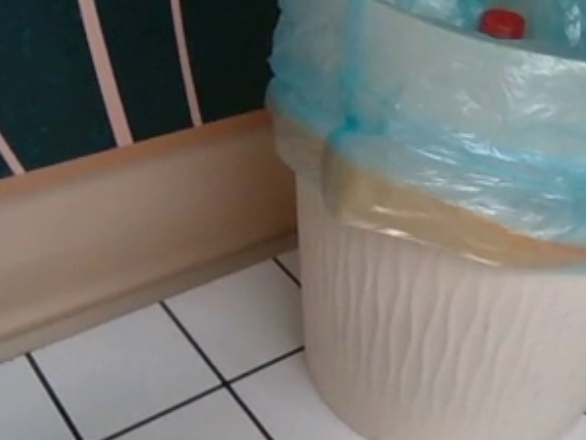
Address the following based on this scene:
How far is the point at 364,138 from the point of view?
33.3 centimetres

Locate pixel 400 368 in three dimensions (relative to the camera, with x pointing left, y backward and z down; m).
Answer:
(-0.062, -0.441, 0.086)

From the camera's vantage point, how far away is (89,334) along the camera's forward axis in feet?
1.911

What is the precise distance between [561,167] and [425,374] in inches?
6.44

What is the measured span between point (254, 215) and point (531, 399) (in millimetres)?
313

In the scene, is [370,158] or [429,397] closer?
[370,158]

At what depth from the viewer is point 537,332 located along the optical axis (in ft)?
1.290

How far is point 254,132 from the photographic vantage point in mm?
631

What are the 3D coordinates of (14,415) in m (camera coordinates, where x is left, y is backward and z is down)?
(0.178, -0.524, 0.128)

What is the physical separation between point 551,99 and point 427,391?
206 mm

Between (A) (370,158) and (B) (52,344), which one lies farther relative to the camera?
(B) (52,344)

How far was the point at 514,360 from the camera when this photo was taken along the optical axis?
0.409 metres

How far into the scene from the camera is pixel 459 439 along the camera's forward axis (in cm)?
46.6

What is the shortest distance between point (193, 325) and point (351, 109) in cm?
30.1

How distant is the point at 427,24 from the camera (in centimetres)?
30.4

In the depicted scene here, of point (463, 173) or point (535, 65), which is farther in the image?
point (463, 173)

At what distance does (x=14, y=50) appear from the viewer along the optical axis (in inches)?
19.72

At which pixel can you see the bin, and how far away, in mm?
(482, 330), 396 mm
